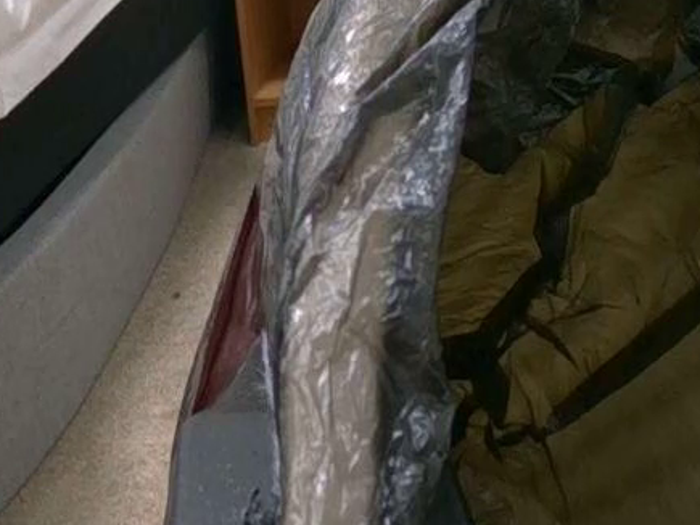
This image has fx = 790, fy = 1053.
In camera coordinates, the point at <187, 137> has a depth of 129 centimeters.
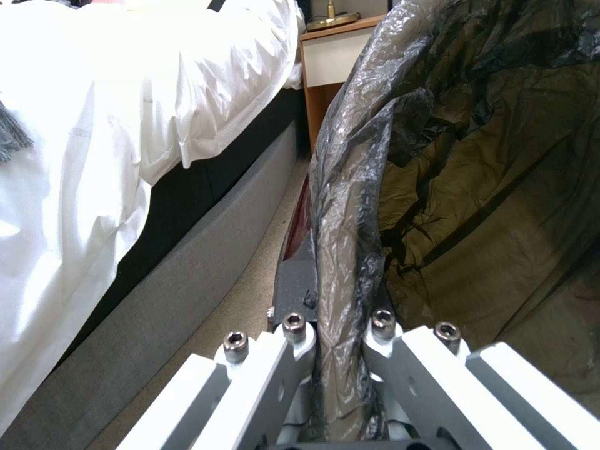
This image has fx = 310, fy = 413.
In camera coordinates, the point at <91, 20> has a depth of 52 centimeters.
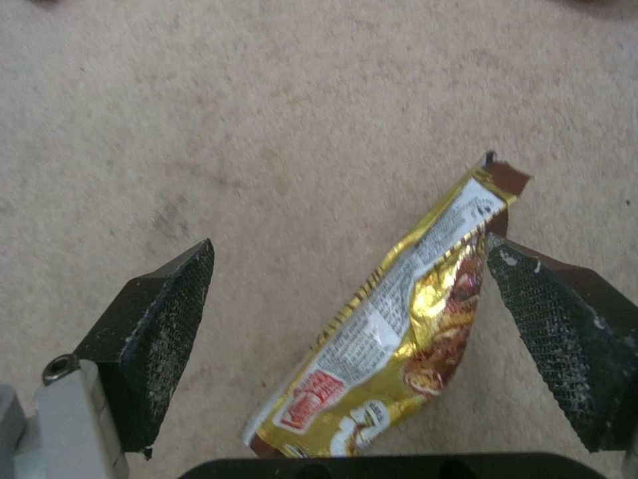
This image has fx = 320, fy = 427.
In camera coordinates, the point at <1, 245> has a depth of 22 centimeters.
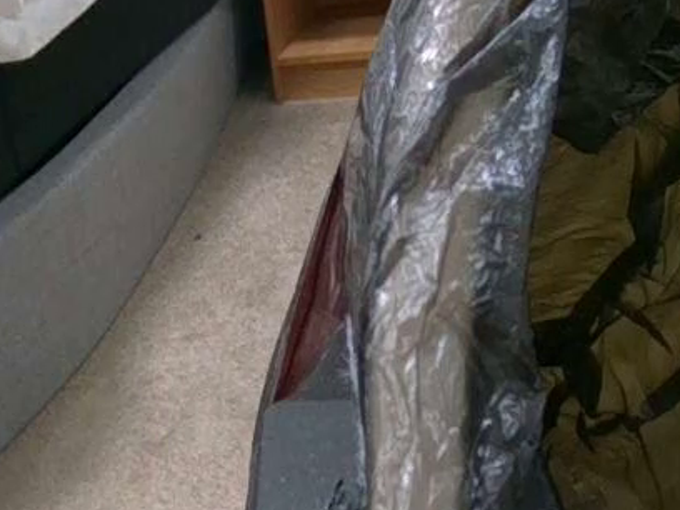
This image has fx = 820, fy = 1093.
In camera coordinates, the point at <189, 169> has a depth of 132 centimeters.
